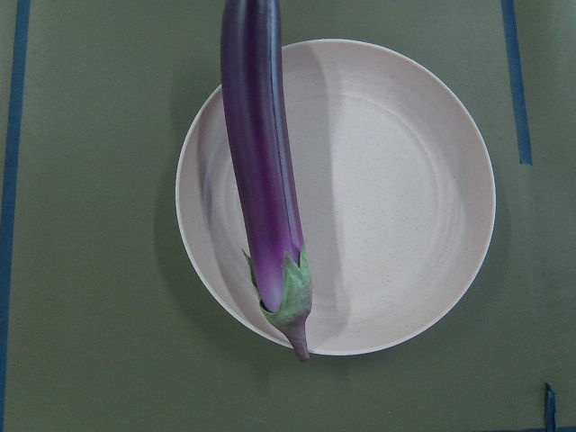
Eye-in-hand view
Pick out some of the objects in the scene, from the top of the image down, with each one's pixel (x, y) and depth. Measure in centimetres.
- purple eggplant: [250, 49], 26.8 cm
- light pink plate: [394, 179], 32.4 cm

